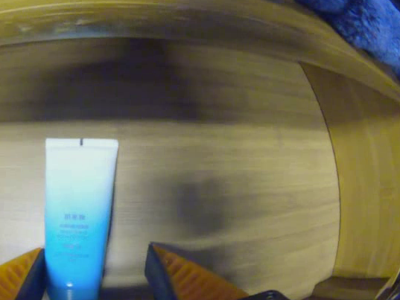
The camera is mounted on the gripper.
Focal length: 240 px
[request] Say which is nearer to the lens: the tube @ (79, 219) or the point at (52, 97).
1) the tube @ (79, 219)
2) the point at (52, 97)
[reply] 1
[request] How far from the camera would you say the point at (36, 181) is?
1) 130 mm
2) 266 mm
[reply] 1
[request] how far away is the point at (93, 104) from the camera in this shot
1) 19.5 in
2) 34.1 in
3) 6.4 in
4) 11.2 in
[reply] 3
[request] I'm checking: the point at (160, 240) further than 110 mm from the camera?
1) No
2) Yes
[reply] 2
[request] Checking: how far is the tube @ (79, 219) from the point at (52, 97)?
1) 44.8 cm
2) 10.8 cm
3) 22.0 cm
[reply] 2
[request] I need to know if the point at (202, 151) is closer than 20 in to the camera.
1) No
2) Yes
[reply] 2
